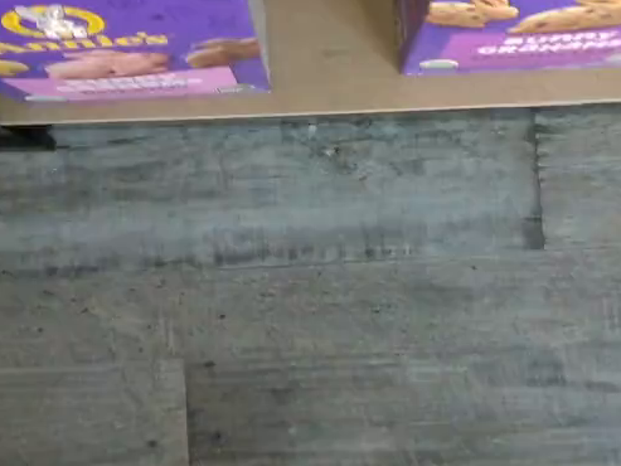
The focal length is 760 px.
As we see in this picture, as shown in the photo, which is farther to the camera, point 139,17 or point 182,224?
point 182,224

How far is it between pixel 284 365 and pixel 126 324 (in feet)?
0.35

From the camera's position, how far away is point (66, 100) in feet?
1.36

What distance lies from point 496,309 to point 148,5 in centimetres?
32.5

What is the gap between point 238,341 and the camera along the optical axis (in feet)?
1.64

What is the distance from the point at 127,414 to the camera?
50.1 centimetres

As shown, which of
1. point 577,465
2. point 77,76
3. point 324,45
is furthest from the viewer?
point 577,465

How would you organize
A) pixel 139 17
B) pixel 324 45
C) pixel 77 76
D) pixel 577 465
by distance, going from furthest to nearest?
pixel 577 465 → pixel 324 45 → pixel 77 76 → pixel 139 17

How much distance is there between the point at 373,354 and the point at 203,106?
0.19 metres

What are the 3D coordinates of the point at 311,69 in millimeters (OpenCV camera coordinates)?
(1, -94, 439)

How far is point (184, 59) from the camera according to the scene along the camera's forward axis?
332 mm

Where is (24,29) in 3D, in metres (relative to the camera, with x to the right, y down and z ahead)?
(-0.101, -0.072, 0.271)

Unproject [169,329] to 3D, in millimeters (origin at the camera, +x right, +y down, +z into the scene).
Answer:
(-93, 64, 503)

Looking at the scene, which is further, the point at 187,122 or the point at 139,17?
the point at 187,122

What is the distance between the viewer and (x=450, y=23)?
337 millimetres

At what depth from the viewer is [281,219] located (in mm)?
505

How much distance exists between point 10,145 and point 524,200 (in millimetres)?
333

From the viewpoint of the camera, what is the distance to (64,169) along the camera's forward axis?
51.0 cm

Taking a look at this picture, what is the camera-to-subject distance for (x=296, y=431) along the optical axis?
0.50 m

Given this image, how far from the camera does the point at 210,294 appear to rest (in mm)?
503

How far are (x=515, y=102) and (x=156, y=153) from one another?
0.767ft

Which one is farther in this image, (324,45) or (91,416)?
(91,416)

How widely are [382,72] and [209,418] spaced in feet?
0.81
